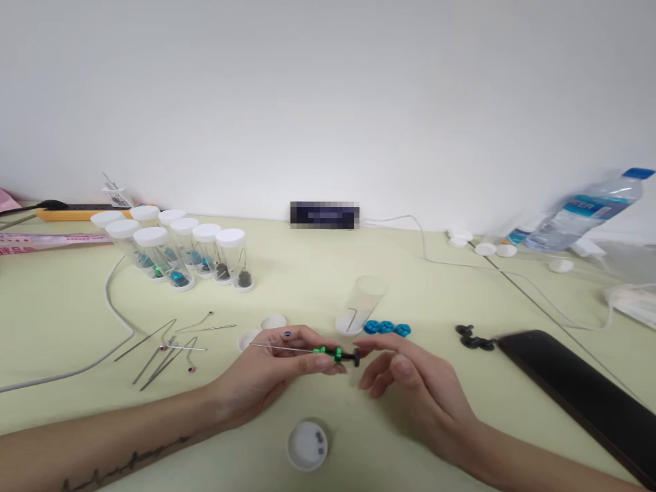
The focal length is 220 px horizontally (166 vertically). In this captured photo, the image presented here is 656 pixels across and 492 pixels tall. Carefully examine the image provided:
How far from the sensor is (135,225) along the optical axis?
247 millimetres

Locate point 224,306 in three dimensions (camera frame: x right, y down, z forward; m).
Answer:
(-0.149, 0.115, 0.296)

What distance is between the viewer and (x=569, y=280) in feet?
1.512

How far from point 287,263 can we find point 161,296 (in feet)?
0.657

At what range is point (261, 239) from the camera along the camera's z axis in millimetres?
431

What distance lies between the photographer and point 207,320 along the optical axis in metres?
0.275

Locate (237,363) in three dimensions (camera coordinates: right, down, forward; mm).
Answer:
(-85, 146, 196)

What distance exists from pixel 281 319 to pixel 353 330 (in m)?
0.095

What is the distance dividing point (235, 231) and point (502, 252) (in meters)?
0.537

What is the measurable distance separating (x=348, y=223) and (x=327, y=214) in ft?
0.182

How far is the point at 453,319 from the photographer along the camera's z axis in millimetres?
337

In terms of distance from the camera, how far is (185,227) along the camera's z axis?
10.21 inches

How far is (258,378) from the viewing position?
0.178 m

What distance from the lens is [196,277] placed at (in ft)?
1.086

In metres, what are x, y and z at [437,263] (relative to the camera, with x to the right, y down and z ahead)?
(0.213, 0.046, 0.451)

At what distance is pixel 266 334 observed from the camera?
21.9cm

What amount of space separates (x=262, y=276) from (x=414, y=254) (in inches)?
12.02
